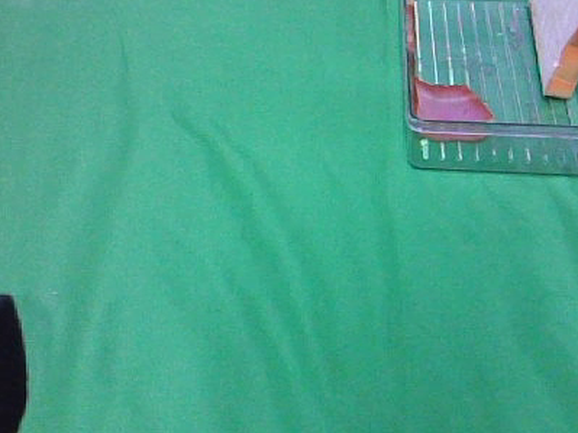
Operator: dist the surface at <125, 225> to the surface at <335, 135>?
Robot: 14.7 cm
Operator: What is the depth value of the surface at <209, 186>?
Robot: 44.9 cm
Operator: Give me the range from the camera to the surface at <125, 225>.
Robot: 43.3 cm
